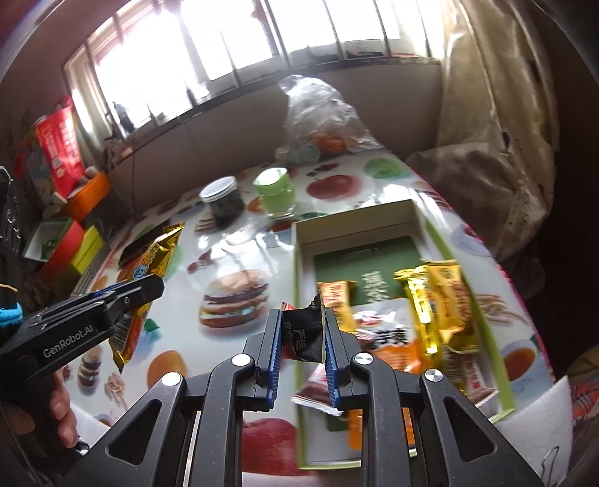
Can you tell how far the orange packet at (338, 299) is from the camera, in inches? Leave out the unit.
7.3
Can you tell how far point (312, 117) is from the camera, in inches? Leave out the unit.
16.1
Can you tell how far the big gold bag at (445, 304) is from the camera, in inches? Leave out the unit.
5.5
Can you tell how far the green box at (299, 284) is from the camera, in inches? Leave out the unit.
8.9
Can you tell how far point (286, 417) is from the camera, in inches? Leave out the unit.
6.1
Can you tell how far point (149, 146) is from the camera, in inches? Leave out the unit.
21.2
